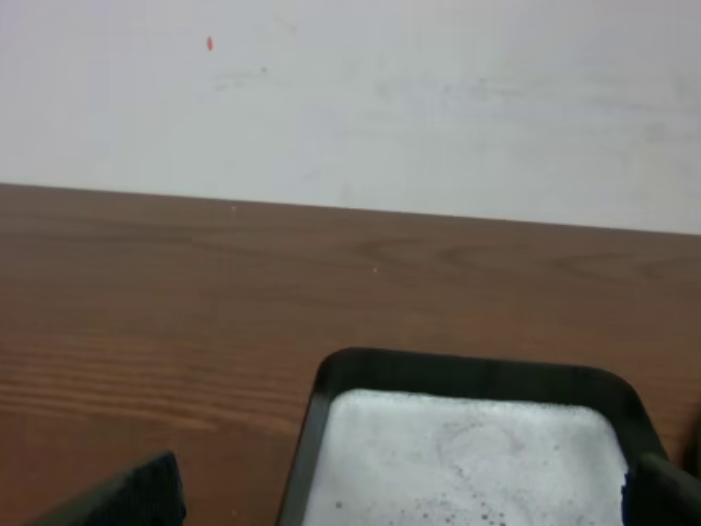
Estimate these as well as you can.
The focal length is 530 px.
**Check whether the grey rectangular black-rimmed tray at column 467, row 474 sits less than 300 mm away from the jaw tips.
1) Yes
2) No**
1

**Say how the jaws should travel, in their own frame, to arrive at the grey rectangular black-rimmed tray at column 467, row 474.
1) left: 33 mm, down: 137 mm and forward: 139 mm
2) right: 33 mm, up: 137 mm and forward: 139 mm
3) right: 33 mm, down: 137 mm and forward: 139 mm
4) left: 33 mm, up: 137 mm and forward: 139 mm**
3

